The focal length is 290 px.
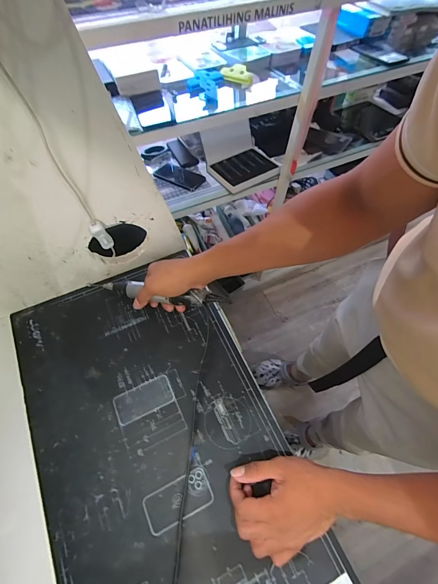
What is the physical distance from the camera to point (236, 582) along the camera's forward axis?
35.8 centimetres

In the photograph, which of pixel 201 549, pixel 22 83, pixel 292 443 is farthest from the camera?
pixel 292 443

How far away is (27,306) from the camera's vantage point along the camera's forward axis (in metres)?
0.513

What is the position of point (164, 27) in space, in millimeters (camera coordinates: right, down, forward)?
(-82, -396, 433)

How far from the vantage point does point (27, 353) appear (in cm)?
48.0

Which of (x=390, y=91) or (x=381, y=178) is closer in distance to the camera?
(x=381, y=178)

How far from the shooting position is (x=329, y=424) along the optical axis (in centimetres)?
97.2

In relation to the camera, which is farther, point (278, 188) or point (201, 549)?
point (278, 188)

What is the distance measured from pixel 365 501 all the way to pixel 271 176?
2.747 feet

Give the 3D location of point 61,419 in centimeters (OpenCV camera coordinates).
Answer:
(-23.7, 19.2, 43.4)

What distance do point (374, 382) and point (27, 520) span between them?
0.599m

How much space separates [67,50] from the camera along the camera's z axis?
0.261 m

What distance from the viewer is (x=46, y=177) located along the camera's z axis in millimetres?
342

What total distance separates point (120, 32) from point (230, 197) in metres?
0.508

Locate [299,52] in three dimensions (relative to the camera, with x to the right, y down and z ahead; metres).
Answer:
(0.221, -0.657, 0.791)

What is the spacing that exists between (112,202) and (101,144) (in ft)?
0.295

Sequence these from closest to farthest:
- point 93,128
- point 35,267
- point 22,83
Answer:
point 22,83 → point 93,128 → point 35,267

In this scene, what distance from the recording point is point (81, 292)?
1.748 ft

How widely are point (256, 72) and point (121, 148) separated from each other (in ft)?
2.112

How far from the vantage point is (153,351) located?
1.607 feet

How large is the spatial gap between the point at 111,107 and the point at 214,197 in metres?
0.586

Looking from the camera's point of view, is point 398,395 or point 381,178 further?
point 398,395

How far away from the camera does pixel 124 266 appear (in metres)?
0.545
